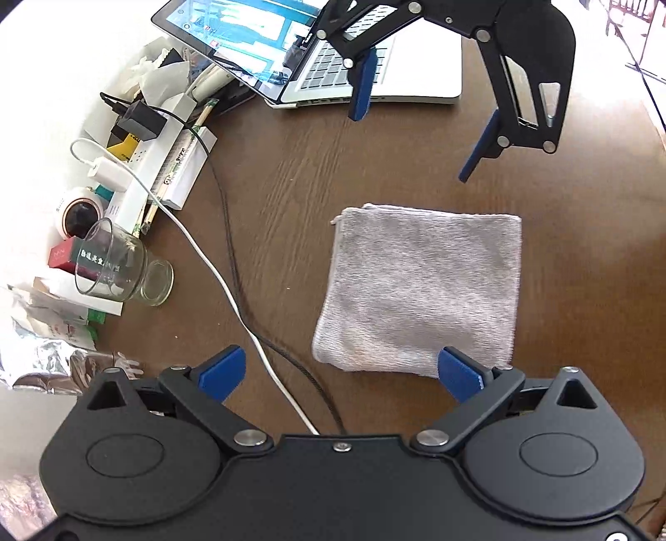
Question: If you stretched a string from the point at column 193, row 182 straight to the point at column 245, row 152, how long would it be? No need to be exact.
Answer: 8 centimeters.

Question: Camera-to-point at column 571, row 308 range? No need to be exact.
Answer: 18 centimeters.

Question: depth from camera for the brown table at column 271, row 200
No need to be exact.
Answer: 30 centimeters.

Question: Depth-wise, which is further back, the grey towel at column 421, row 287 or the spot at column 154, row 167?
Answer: The spot at column 154, row 167.

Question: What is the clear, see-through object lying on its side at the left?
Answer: It is a drinking glass.

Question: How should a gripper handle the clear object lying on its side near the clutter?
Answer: Grip it gently, because it looks breakable and could roll.

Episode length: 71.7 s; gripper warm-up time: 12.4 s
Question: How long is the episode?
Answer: The episode is 71.7 s long.

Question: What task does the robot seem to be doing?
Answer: Folding a cloth

